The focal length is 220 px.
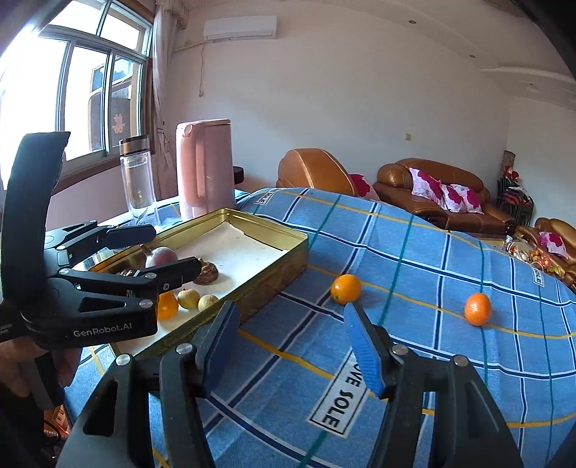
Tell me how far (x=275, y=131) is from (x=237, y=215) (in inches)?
86.71

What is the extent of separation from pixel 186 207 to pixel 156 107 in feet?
6.763

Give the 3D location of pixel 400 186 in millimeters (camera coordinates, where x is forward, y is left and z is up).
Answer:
(2189, -1230, 689)

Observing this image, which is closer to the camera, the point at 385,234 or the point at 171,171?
the point at 385,234

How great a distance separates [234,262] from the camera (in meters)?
0.329

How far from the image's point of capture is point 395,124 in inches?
87.09

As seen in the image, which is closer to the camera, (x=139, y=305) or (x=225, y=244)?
(x=139, y=305)

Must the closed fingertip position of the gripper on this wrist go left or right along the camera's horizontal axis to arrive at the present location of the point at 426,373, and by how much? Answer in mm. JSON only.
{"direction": "right", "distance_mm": 51}

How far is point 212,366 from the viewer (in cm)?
7.3

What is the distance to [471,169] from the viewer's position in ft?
8.076

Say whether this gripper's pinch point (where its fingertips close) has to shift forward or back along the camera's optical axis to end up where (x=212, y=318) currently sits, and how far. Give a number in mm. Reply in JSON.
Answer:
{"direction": "forward", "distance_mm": 59}

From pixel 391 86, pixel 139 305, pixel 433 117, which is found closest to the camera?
pixel 139 305

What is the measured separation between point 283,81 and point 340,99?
67.4 centimetres

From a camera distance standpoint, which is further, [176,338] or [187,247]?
[187,247]

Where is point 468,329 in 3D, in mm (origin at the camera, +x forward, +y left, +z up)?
(208, -237, -109)

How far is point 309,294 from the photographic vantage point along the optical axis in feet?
0.923

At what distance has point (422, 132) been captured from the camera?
224.9cm

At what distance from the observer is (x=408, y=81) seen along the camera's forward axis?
6.243 ft

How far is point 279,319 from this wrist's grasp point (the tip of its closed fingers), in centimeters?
12.4

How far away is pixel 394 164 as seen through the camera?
7.687 feet

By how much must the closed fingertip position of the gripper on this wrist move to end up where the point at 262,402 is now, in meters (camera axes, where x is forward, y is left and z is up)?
(0.023, 0.025, -0.093)

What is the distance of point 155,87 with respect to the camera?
4.704ft

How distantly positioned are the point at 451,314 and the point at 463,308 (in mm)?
34

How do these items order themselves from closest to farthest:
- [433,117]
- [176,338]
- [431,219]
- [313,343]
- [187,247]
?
1. [176,338]
2. [313,343]
3. [187,247]
4. [431,219]
5. [433,117]

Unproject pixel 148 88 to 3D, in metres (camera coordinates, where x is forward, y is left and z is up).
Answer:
(1.408, 1.404, 1.577)

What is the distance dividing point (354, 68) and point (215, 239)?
2.684m

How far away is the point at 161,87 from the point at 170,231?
222.4 centimetres
